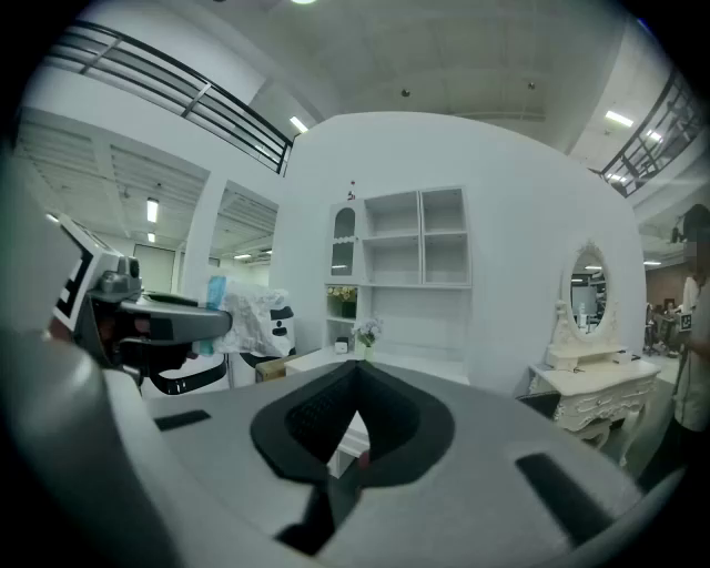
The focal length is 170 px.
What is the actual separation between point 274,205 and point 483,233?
240.6cm

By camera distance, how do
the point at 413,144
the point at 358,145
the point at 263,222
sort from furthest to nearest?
the point at 263,222
the point at 358,145
the point at 413,144

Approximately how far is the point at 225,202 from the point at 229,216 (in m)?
0.664

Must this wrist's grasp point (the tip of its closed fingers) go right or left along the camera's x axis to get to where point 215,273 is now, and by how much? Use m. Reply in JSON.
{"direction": "left", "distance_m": 0.146}

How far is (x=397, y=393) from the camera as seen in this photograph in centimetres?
6.8

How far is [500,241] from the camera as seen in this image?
913 mm

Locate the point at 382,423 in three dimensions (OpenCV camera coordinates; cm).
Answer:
(1.4, 7.9, 7.5)

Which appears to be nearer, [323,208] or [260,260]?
[323,208]

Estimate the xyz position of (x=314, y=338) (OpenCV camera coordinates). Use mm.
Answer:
(-419, 573, 1544)

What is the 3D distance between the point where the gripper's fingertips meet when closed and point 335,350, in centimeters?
112.5

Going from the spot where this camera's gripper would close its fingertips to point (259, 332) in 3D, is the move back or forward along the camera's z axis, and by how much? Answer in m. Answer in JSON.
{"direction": "forward", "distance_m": 0.051}

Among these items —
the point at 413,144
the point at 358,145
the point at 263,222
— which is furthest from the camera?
the point at 263,222

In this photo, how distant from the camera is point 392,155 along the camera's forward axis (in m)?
1.331

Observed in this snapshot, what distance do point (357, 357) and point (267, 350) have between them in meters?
1.017

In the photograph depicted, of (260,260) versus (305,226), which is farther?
(260,260)

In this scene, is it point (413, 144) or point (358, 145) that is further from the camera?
point (358, 145)

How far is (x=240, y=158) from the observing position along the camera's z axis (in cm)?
149.6

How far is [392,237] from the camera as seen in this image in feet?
3.500

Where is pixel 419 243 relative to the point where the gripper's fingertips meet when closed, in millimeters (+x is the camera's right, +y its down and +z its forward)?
(383, -273, 859)

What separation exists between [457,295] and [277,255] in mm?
1956

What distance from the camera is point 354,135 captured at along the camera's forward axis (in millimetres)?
1582

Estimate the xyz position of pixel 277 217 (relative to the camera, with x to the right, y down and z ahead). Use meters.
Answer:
(-1.080, -0.838, 2.064)

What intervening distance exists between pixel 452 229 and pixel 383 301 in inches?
29.25

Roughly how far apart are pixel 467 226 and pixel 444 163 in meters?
0.699

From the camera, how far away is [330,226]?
1272mm

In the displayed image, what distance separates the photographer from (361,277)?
113.3 cm

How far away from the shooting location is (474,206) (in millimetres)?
1003
